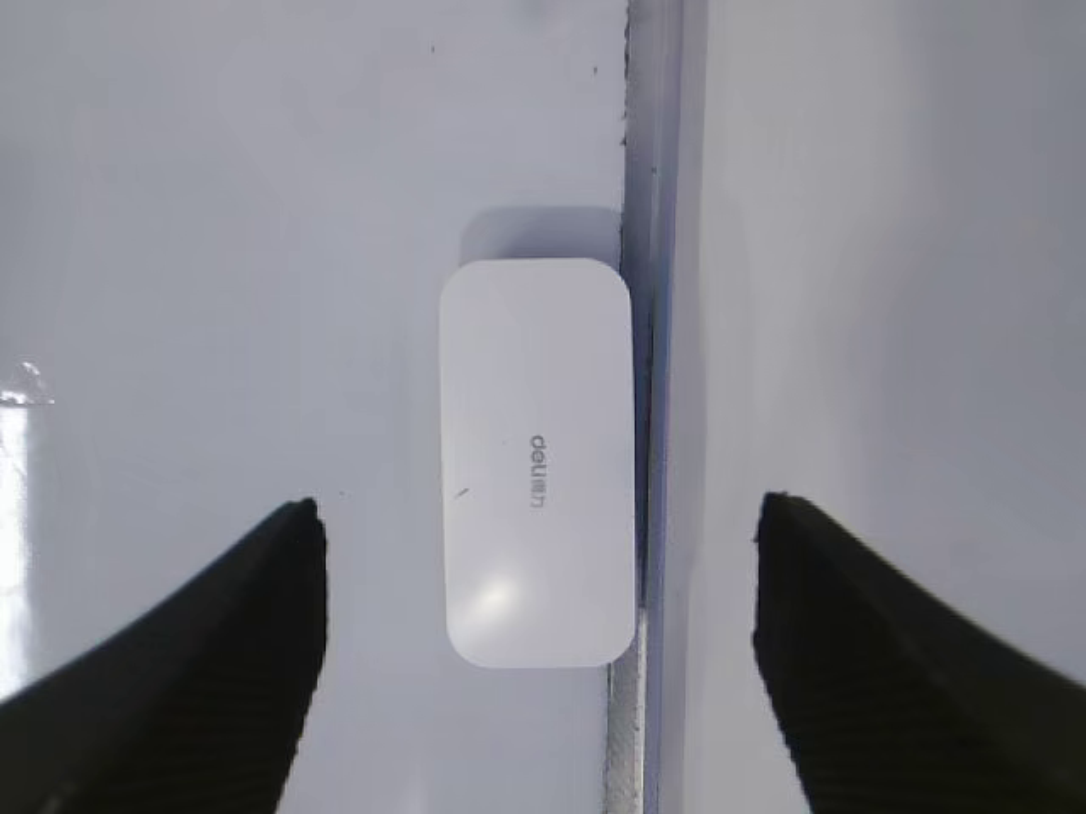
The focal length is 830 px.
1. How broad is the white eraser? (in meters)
0.061 meters
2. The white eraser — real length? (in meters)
0.133 meters
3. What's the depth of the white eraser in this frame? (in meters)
0.267 meters
